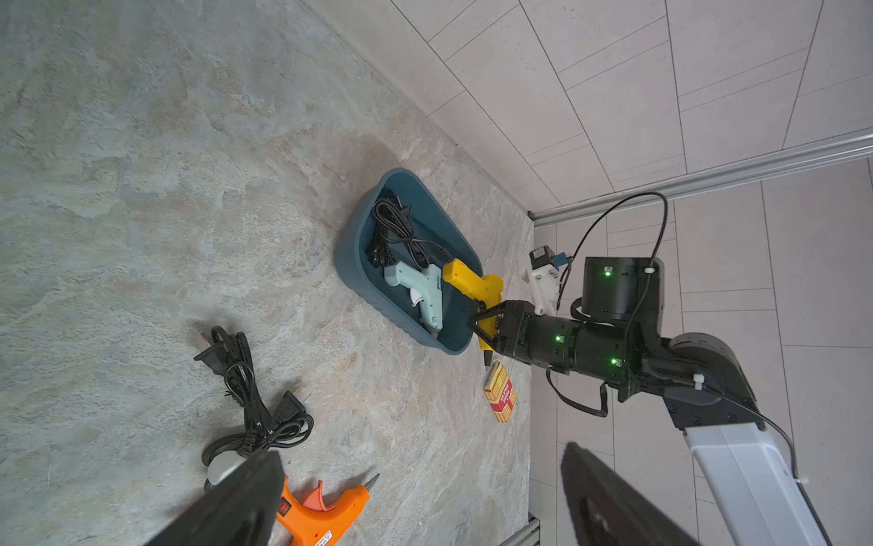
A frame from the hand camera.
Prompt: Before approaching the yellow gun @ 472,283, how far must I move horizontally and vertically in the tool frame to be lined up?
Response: 3 inches to the right and 4 inches down.

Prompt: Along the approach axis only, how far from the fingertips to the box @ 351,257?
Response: 10 inches.

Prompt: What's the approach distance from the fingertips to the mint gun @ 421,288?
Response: 13 inches.

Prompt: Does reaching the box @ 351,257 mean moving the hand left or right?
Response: Left.

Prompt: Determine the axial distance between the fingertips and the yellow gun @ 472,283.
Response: 14 inches.

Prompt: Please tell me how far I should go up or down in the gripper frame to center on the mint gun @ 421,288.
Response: 5 inches down.

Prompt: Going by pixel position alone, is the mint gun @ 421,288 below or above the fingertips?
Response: Above.

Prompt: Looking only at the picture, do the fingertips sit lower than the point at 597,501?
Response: No.

